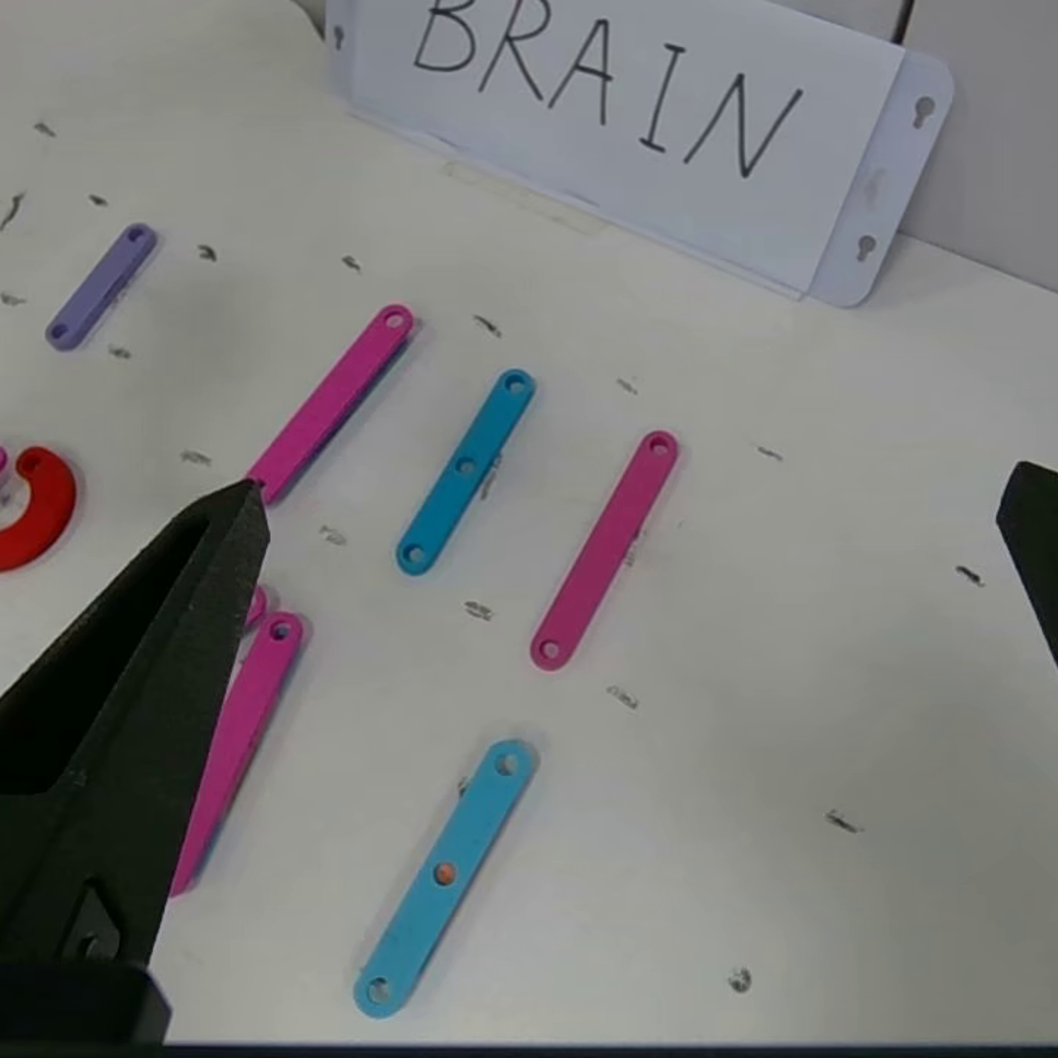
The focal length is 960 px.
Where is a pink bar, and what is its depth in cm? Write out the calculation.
Position in the image: (653, 460)
Endpoints: (541, 668), (667, 434)
Apparent span = √((667 - 541)² + (668 - 434)²) = 266 px
Actual span ≈ 13.0 cm
Distance from the camera = focal length × actual span / apparent span = 960 × 13.0 / 266 = 46.9 cm
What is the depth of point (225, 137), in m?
0.57
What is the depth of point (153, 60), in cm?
60.2
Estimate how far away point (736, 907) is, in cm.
38.5
